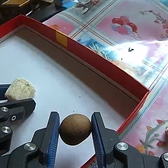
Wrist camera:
Measured across, the small round brown fruit located at 74,132 comes to 27 millimetres.
Along the camera's viewing axis, the small round brown fruit located at 74,132 is 108 millimetres out.
